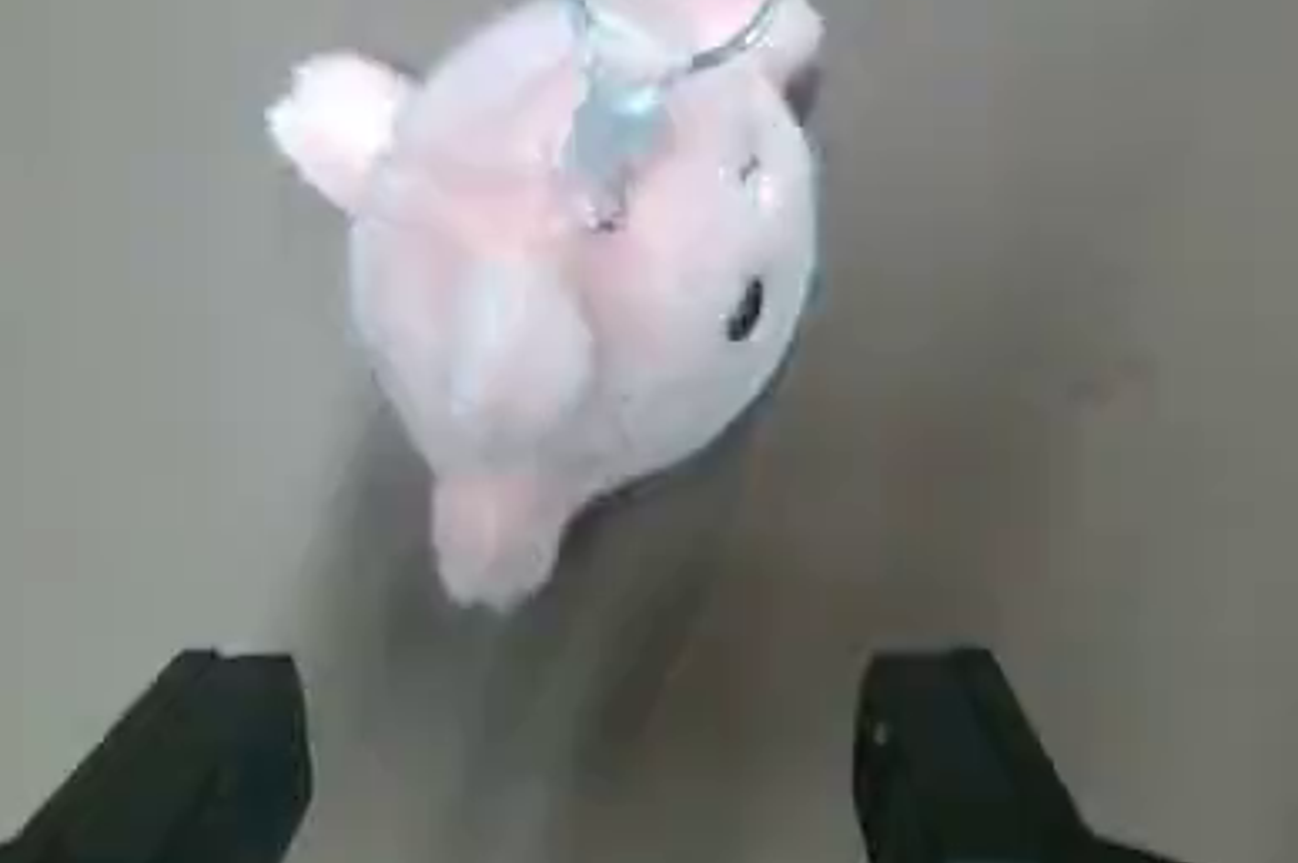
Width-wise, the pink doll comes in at 7.1 centimeters.
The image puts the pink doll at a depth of 17.1 centimeters.
